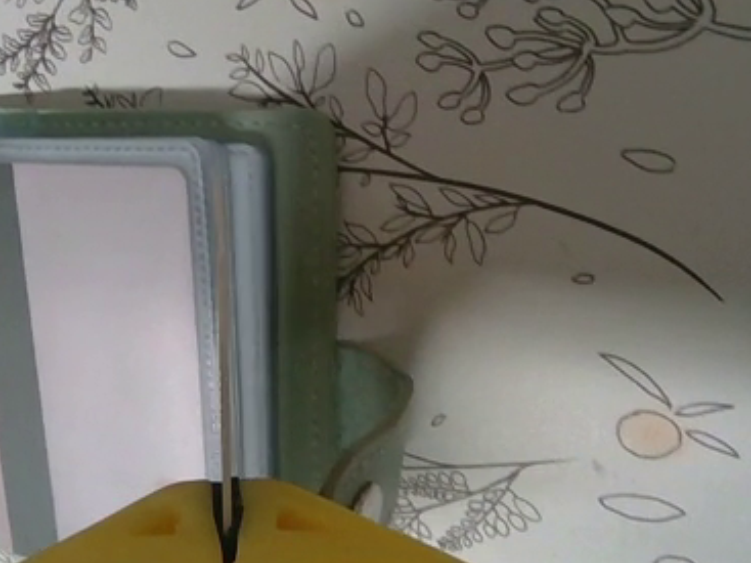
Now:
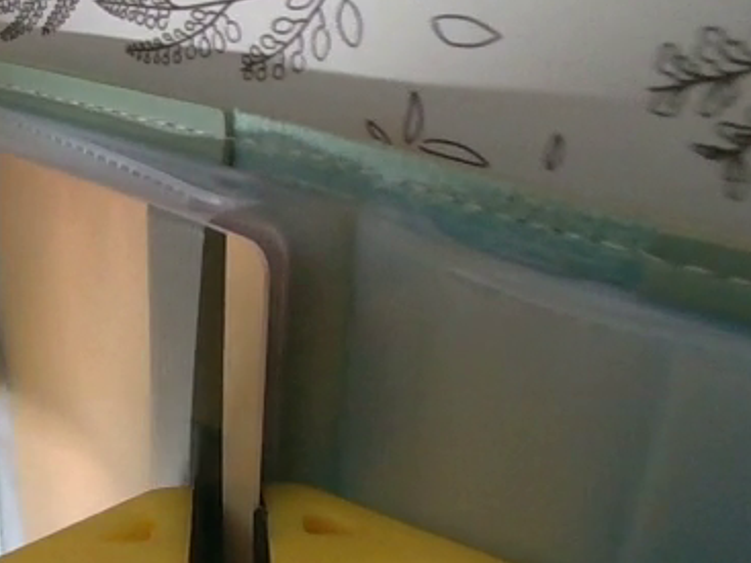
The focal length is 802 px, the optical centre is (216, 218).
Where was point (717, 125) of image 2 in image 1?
[17, 73]
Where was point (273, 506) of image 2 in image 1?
on the gripper
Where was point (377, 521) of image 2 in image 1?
on the gripper
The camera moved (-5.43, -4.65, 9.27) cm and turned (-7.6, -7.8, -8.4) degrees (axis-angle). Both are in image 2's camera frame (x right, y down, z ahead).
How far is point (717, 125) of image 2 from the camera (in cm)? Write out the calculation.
Match in image 1: (17, 73)
Lens distortion: small
With the camera's turn undone = (17, 73) rotated by (7.6, 7.8, 8.4) degrees = (156, -56)
Disparity in x = 156 − 717 = -561 px
Pixels from centre = 156 − 216 = -60 px
Depth = (focal length × move right − pixels from centre × move ahead) ÷ disparity = (802 × (-5.43) − (-60) × 9.27) ÷ (-561) = (-4354.86 − (-556.2)) ÷ (-561) = -3798.66 ÷ (-561) = 6.8 cm
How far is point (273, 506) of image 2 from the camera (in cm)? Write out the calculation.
Match in image 1: it moves with the camera, so can't triangulate
Estimated depth ≈ 8.2 cm
